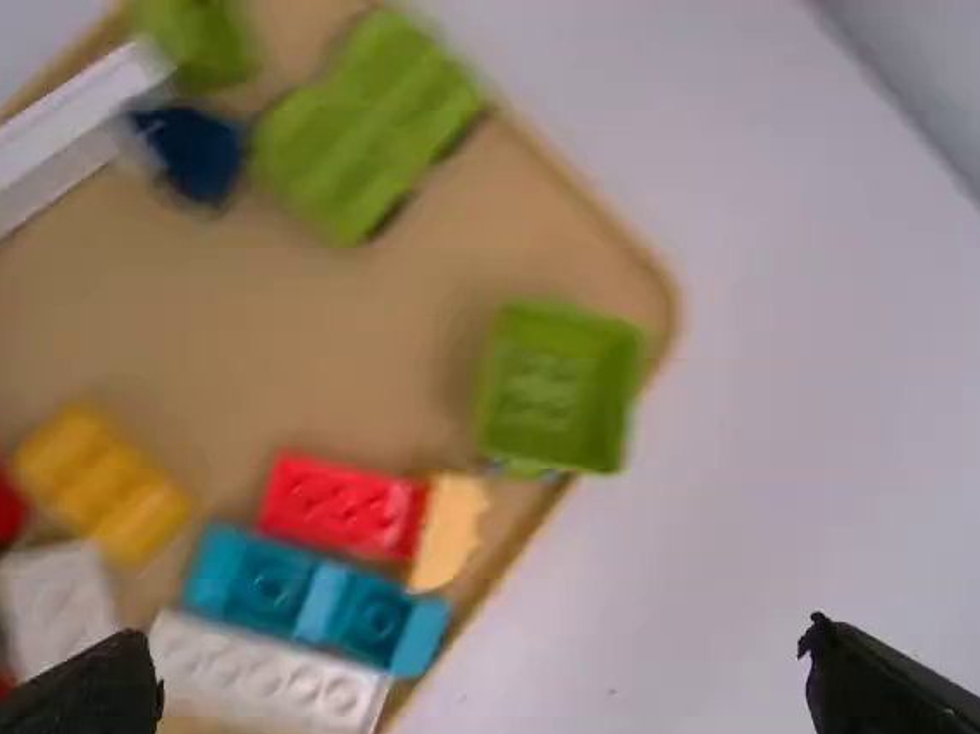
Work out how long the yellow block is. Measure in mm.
62

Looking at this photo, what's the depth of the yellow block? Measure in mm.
249

